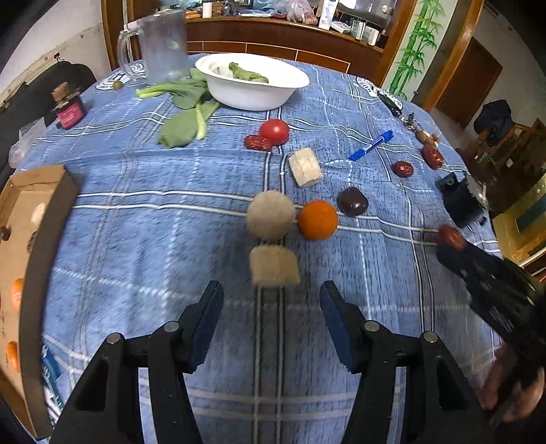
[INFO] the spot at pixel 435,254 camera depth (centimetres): 18
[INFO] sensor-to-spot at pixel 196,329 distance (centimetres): 7
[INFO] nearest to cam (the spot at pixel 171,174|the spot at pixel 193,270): spot at pixel 193,270
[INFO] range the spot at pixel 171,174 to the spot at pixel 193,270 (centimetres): 10
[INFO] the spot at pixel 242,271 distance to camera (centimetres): 15
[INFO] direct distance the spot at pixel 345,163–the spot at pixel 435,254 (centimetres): 14
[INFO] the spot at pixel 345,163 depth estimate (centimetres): 20
